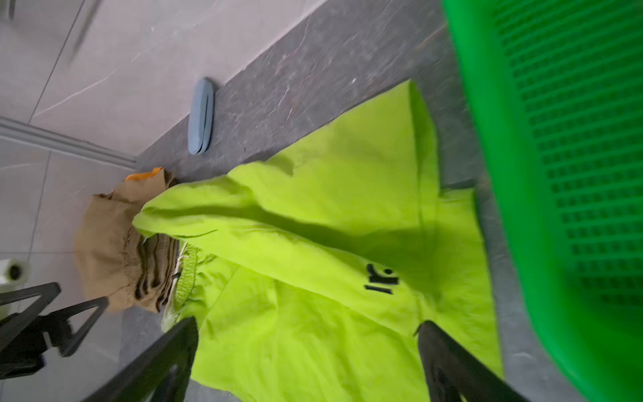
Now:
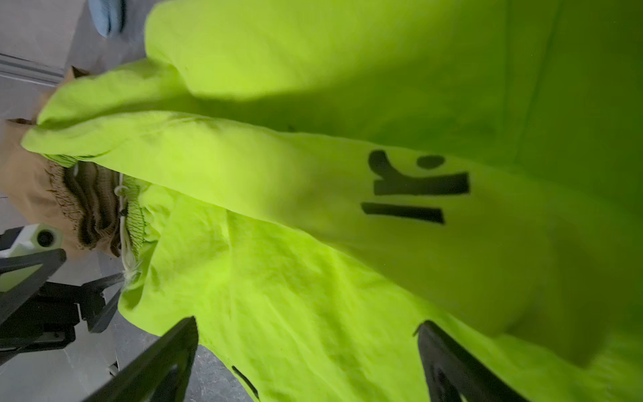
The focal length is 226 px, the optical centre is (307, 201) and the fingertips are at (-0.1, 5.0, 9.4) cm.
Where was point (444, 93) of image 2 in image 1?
[398, 238]
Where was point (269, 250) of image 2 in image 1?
[304, 310]
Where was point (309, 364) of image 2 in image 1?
[326, 395]
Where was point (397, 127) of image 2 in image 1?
[379, 247]
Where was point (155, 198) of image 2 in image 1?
[214, 267]
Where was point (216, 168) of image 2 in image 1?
[287, 259]
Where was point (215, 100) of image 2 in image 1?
[279, 216]
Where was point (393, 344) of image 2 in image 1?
[380, 374]
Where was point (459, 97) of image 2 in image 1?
[404, 238]
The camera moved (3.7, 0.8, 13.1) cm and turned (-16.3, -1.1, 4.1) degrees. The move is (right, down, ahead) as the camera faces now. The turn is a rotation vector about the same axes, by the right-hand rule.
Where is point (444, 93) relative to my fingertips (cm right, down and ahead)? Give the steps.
In image 1: (398, 238)
Lens distortion: small, but non-square pixels can throw off triangulation
Depth by eye ≈ 10.8 cm
Right of the camera ≈ 6.6 cm
Down from the camera ≈ -4.9 cm
From the fingertips = (right, down, depth) − fingertips = (6.6, -4.9, 10.8) − (-0.1, 5.0, 9.4) = (6.7, -9.9, 1.4) cm
Between the fingers? no
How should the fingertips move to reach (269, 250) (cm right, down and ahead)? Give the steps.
In image 1: (304, 310)
Lens distortion: small
Without the rotation = (304, 310) rotated by (16.3, 1.1, -4.1) degrees = (313, 238)
Disparity in x = 313 − 269 = 44 px
Pixels from centre = 313 − 307 = 6 px
Depth = (focal length × move right − pixels from centre × move ahead) / disparity = (226 × 3.7 − 6 × 13.1) / 44 = (836.2 − 78.6) / 44 = 757.6 / 44 = 17.2 cm
Right of the camera ≈ -2.9 cm
Down from the camera ≈ 3.5 cm
From the fingertips = (right, down, depth) − fingertips = (-2.9, 3.5, 17.2) − (-0.1, 5.0, 9.4) = (-2.8, -1.5, 7.8) cm
Between the fingers? no
